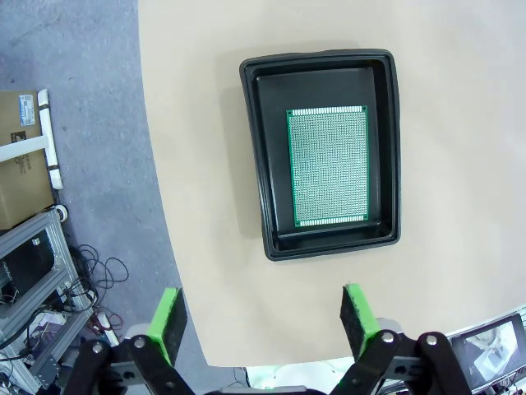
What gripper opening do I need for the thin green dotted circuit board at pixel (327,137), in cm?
7.8
